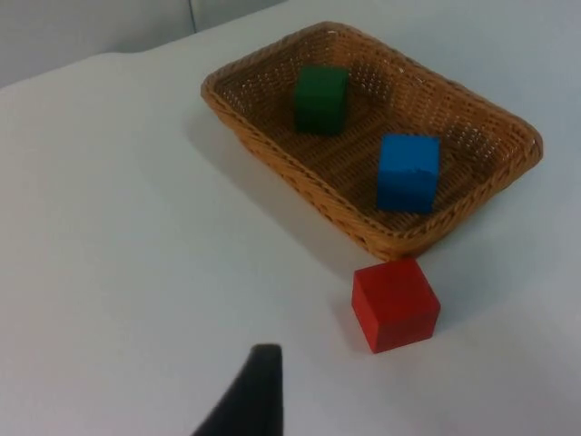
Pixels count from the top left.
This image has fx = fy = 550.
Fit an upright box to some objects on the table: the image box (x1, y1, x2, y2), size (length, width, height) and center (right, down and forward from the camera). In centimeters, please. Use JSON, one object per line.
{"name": "red cube", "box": [352, 258, 440, 353], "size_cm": [5.1, 4.8, 4.9], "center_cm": [7.7, 7.0, 42.4]}

